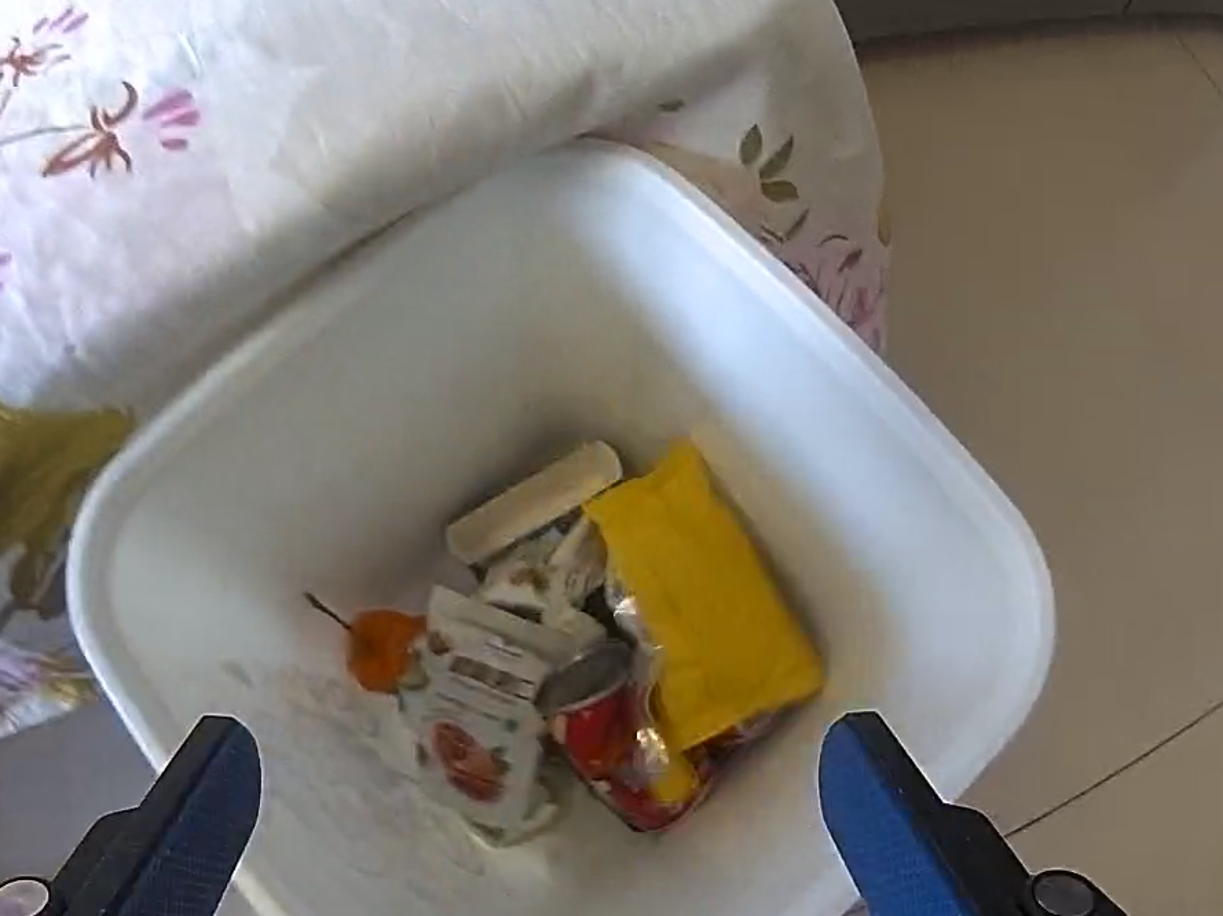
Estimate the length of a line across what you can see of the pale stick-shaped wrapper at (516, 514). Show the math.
Actual size ≈ 9.7 cm
Edges: (452, 555), (616, 452)
Apparent size = √((616 − 452)² + (555 − 452)²) = 194 px
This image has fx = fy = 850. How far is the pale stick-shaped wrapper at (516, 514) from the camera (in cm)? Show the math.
Depth = focal length × actual size ÷ apparent size = 850 × 9.7 ÷ 194 = 42.5 cm
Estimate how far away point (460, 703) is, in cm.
38.4
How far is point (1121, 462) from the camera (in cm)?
46.8
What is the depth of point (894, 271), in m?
0.51
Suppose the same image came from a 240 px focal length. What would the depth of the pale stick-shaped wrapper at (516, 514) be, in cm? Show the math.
Depth = focal length × actual size ÷ apparent size = 240 × 9.7 ÷ 194 = 12.0 cm
